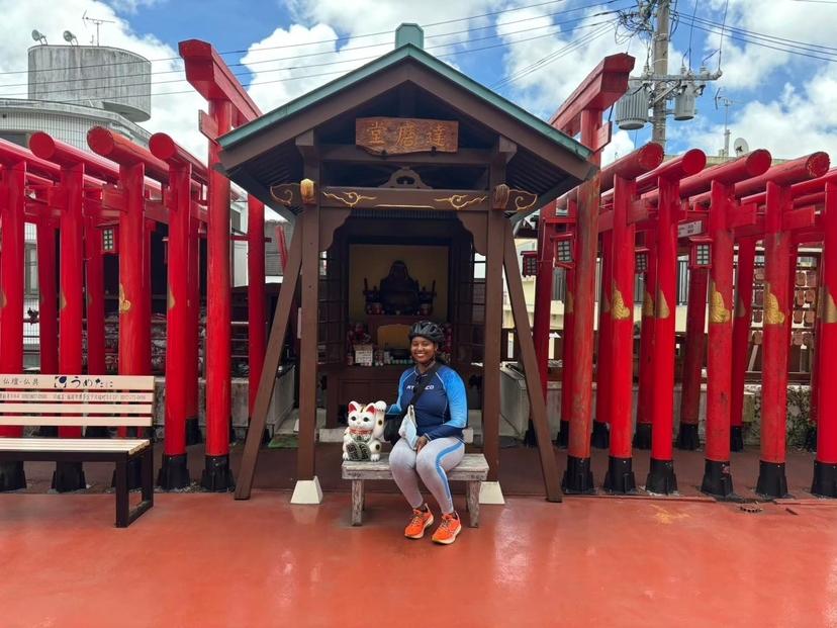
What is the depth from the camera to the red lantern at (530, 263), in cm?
796.5
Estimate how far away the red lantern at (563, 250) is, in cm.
611.3
